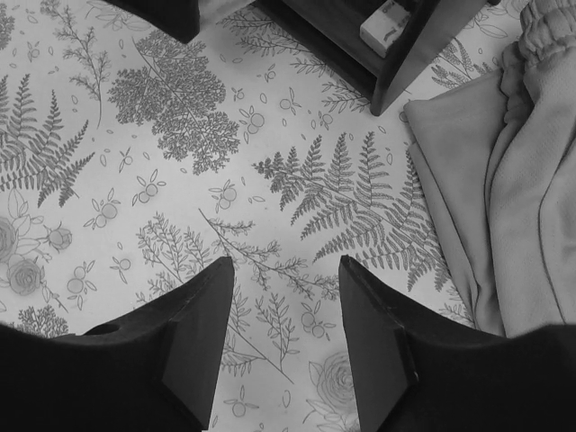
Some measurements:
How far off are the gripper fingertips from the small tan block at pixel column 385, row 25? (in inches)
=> Around 6.1 inches
